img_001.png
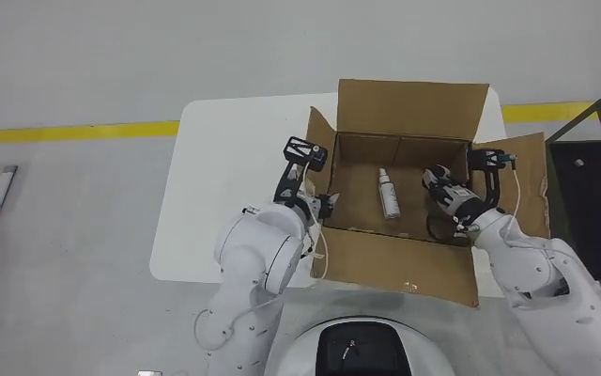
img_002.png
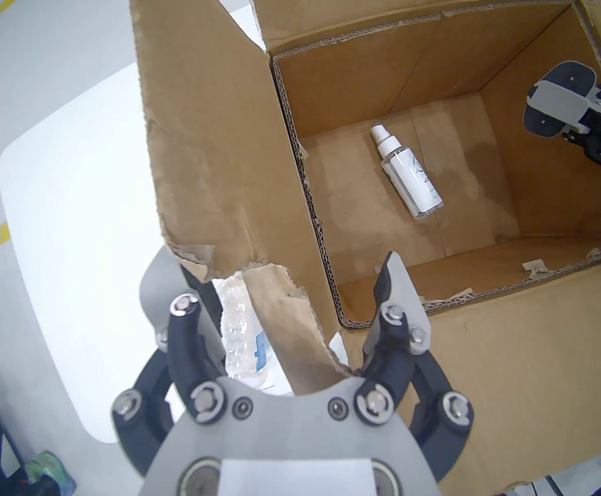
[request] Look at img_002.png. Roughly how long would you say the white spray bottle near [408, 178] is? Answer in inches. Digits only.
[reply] 6
